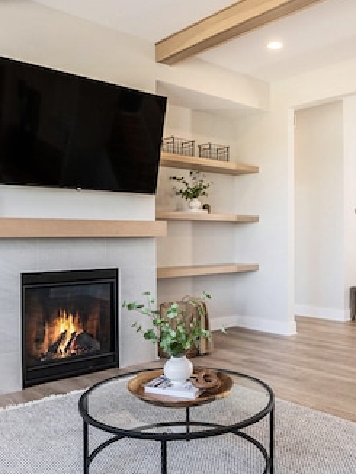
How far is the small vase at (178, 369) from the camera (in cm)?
237.5
